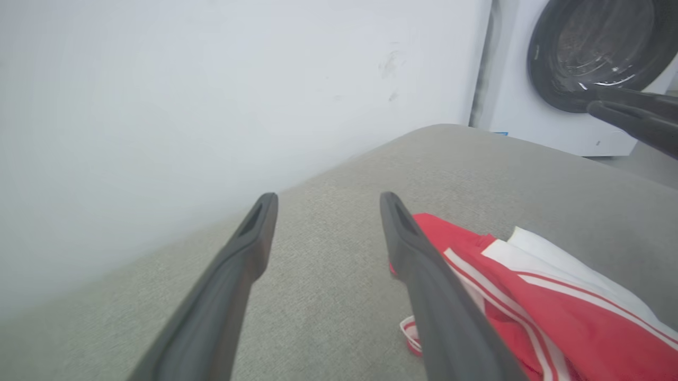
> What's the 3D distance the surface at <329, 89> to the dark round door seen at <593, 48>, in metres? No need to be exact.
around 1.12m
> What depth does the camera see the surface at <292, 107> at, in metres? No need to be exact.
around 0.58m
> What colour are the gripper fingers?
The gripper fingers are dark grey.
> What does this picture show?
It shows a robot gripper's view of a striped cloth on a grey surface, with a white laundry-type machine in the background.
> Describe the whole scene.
Two dark gripper fingers reach over a grey speckled surface with a piece of red and white fabric lying on it. A plain pale wall rises on the left. In the upper right is a white front-loading machine that looks like a washer or dryer, with another dark gripper-like part in front of it.
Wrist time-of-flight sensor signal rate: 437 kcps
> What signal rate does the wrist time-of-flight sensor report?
The sensor reports a signal rate of 437 kcps.
